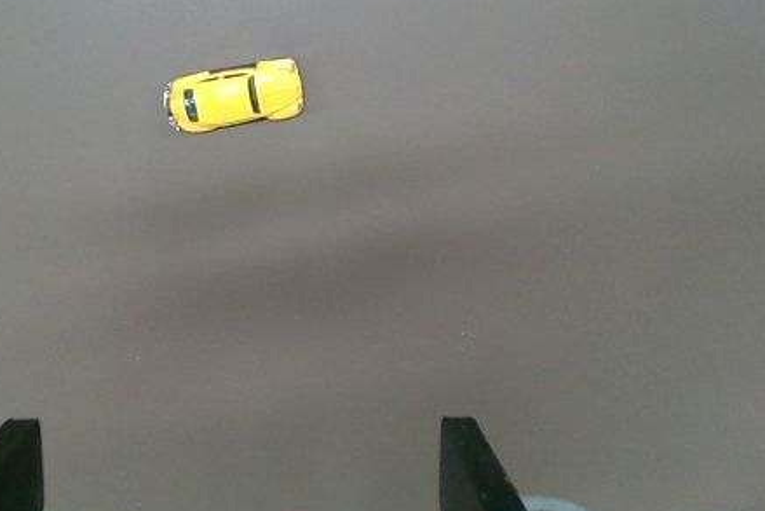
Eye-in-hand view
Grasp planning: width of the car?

About 4.3 centimeters

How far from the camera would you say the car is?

About 51.9 centimeters

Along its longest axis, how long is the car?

About 10.8 centimeters

